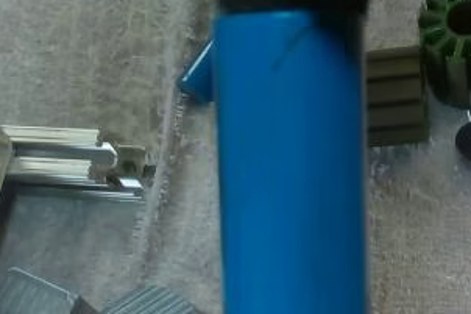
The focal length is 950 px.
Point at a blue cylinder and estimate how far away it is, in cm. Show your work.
Location: (287, 66)
Edge pixels: (223, 271), (365, 267)
Size in the image = sqrt((365 - 223)**2 + (271 - 267)**2) = 142 px
Physical size ~ 1.4 cm
Depth = focal length * physical size / size in the image = 950 * 1.4 / 142 = 9.4 cm
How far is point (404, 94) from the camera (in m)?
0.377
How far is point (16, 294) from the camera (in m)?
0.389
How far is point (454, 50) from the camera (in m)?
0.378
